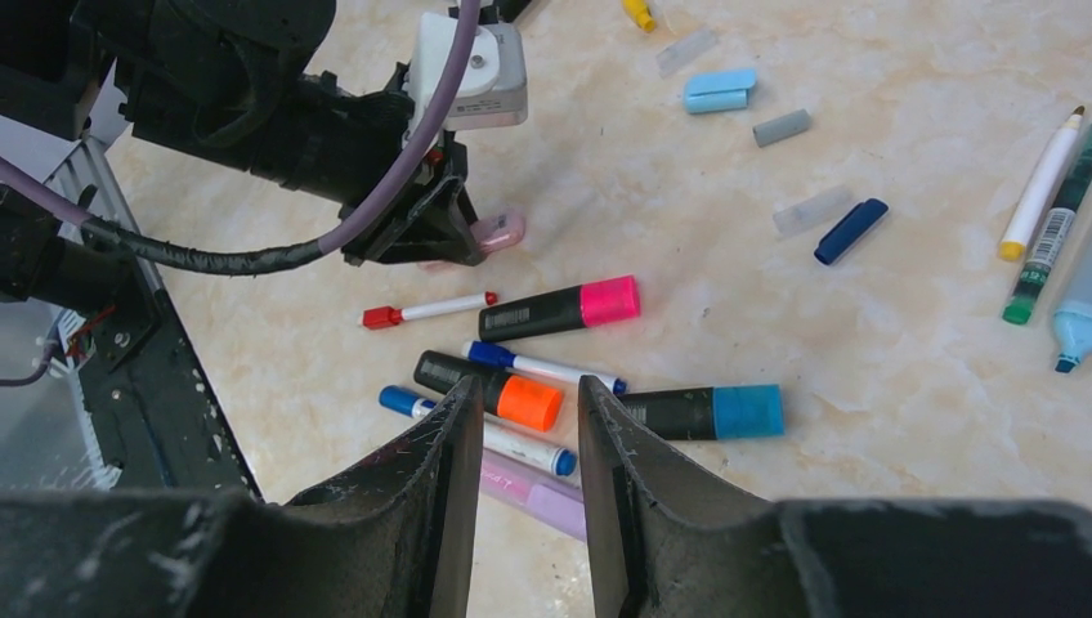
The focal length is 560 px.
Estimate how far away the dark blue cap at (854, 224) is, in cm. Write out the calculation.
Physical size ≈ 4.4 cm
Endpoints: (818, 259), (880, 201)
Size in pixels = √((880 - 818)² + (259 - 201)²) = 85 px
Depth = focal length · physical size / size in pixels = 560 · 4.4 / 85 = 29.0 cm
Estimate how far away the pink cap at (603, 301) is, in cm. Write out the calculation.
Physical size ≈ 3.4 cm
Endpoints: (581, 306), (638, 295)
Size in pixels = √((638 - 581)² + (306 - 295)²) = 58 px
Depth = focal length · physical size / size in pixels = 560 · 3.4 / 58 = 32.8 cm
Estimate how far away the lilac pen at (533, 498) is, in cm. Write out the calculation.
Physical size ≈ 2.3 cm
Endpoints: (526, 513), (545, 474)
Size in pixels = √((545 - 526)² + (513 - 474)²) = 43 px
Depth = focal length · physical size / size in pixels = 560 · 2.3 / 43 = 30.0 cm
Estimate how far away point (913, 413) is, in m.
0.262
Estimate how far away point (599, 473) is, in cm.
9.9
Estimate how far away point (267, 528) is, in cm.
3.8
